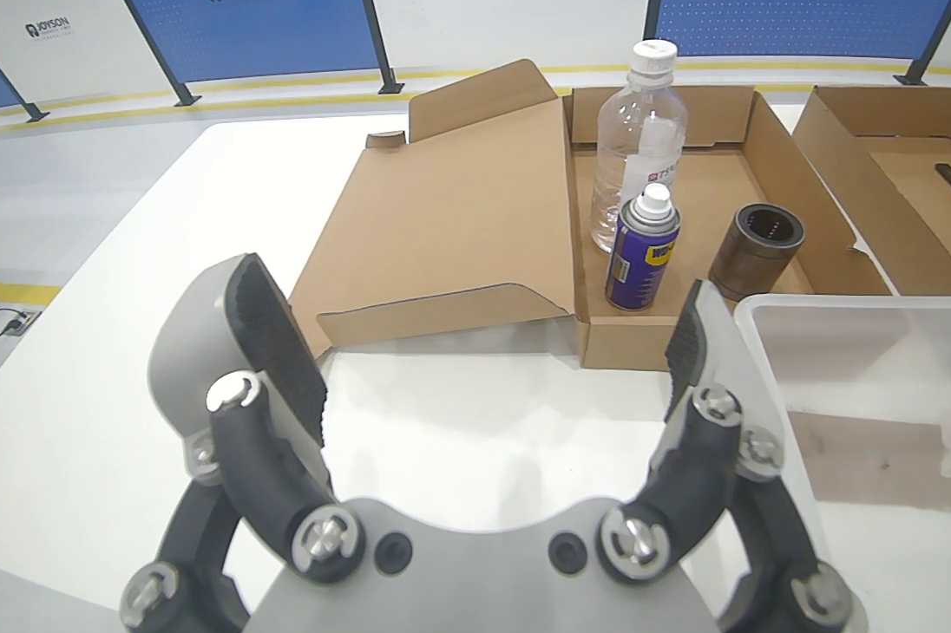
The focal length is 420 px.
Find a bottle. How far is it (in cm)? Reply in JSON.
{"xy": [640, 126], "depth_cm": 30.0}
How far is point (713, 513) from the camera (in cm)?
6.6
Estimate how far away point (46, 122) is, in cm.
290.5
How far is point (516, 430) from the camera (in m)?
0.30
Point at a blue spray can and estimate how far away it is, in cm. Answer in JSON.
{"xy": [648, 224], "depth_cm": 28.8}
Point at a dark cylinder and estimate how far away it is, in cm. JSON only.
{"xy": [764, 237], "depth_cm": 33.2}
